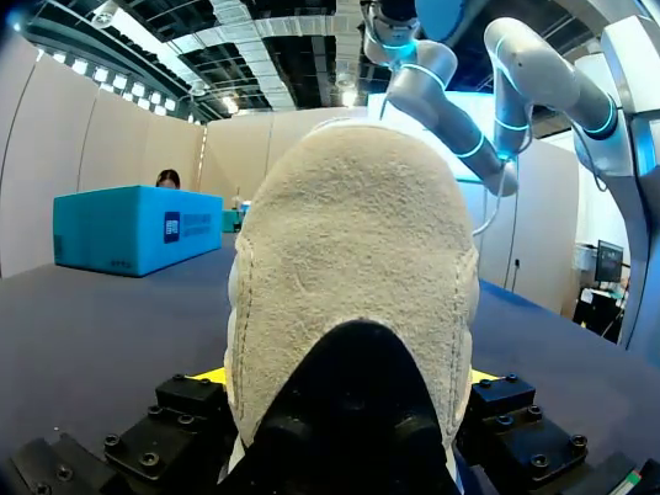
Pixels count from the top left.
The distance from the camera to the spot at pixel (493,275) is 2042 mm.
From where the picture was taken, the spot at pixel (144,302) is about 239 mm away.
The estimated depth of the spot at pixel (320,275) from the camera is 61 mm.
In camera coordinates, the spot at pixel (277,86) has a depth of 4748 mm.
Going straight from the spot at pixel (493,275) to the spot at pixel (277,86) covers 5288 mm.
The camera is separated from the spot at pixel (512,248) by 1983 mm.
